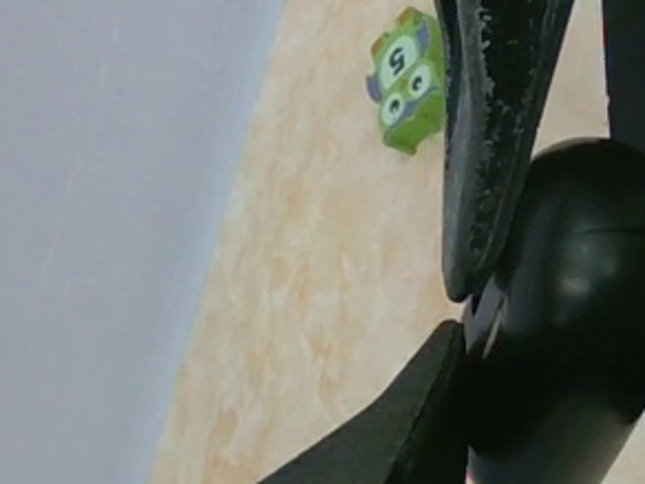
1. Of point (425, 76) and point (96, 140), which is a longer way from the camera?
point (96, 140)
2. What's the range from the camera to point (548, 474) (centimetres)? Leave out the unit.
13.8
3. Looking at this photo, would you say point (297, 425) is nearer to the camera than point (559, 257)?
No
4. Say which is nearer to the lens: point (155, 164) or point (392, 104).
point (392, 104)
